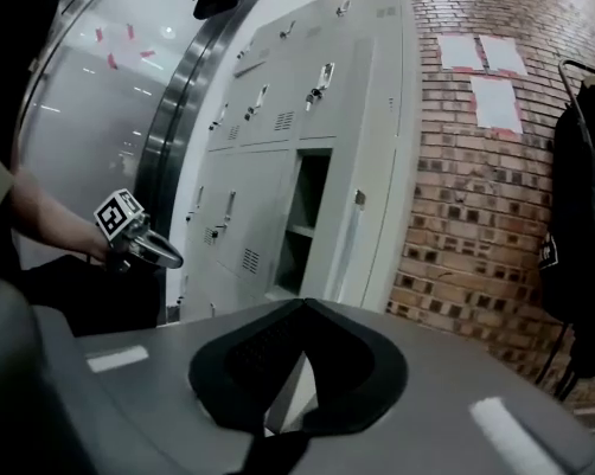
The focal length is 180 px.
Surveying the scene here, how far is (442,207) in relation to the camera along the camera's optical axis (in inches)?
22.12

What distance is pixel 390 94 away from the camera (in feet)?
1.058

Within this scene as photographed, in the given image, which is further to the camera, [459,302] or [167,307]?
[167,307]

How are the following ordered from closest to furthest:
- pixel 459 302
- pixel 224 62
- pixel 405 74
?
pixel 405 74 < pixel 459 302 < pixel 224 62

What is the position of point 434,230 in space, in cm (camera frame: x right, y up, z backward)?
(52.7, 1.8, -58.2)

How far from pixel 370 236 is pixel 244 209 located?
0.411 meters

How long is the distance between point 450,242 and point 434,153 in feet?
1.215

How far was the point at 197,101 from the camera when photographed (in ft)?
2.282

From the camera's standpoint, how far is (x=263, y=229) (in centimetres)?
52.5

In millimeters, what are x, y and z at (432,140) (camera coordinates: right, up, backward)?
(571, 404, -574)

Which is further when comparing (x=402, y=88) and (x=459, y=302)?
(x=459, y=302)

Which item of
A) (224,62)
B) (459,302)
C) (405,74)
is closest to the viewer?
(405,74)

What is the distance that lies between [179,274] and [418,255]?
3.761ft

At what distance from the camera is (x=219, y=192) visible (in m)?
0.685

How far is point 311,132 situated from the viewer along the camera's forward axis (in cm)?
44.4

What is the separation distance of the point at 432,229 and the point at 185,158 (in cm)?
115.0

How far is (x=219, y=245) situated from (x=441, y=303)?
88.3 centimetres

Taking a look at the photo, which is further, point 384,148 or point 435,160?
point 435,160

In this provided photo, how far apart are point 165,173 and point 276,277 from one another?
2.387ft

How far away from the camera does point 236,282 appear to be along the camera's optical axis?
59.3cm

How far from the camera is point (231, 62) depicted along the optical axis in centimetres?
71.3

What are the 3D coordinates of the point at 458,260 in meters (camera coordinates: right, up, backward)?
(0.596, -0.098, -0.527)

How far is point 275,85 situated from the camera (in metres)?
0.541
